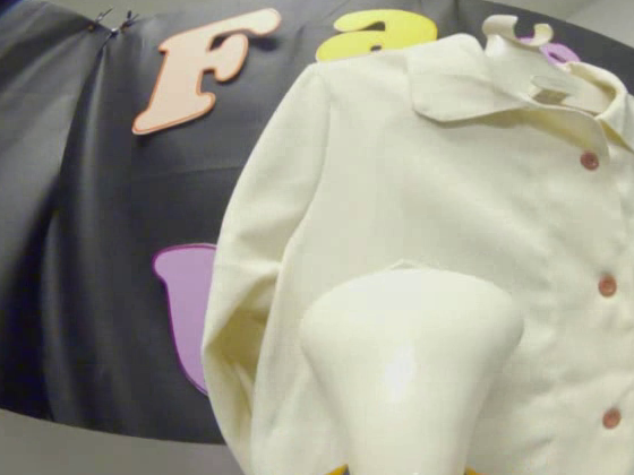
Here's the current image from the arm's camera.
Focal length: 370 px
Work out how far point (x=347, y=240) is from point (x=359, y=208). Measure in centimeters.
2.2 centimetres.
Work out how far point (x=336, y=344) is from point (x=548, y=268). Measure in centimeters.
13.3 centimetres.
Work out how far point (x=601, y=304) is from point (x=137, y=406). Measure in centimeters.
68.2 centimetres.
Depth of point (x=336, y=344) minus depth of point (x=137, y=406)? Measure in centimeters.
-40.4 centimetres.
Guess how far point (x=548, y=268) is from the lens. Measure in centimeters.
17.9 centimetres.
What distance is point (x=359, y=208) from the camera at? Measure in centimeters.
20.5 centimetres.
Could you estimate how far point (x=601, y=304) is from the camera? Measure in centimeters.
16.7 centimetres.
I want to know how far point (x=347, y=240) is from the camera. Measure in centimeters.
19.9 centimetres.
